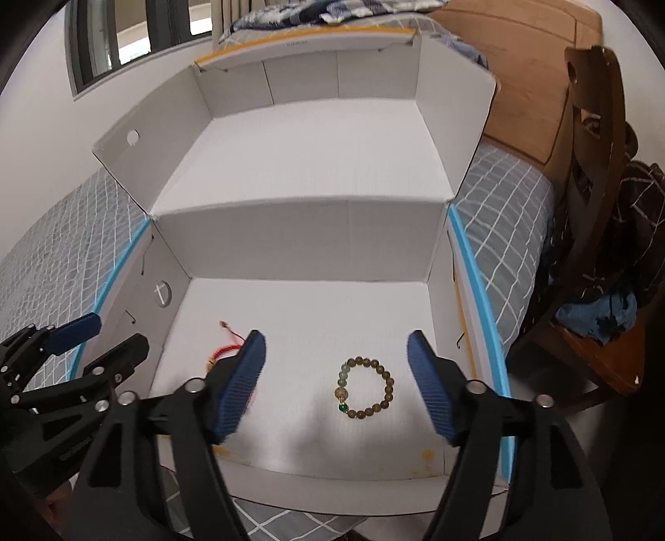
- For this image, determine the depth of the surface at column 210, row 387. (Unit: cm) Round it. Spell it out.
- Seven centimetres
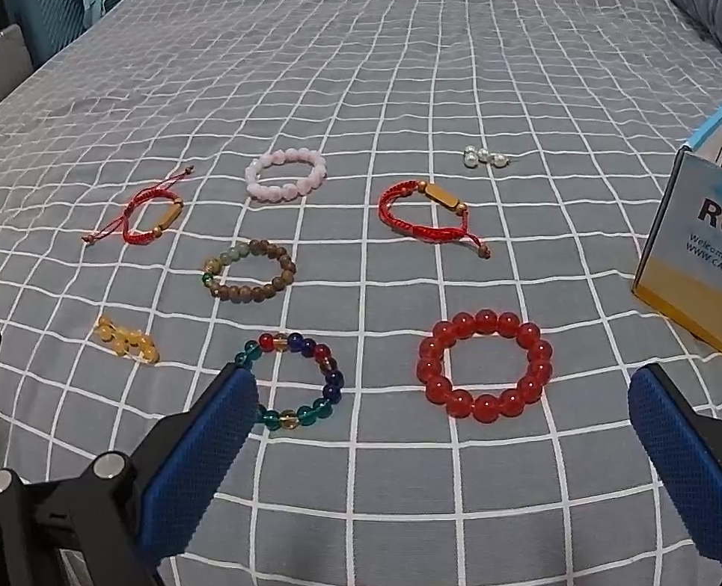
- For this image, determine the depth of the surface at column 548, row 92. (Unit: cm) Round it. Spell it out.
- Forty-seven centimetres
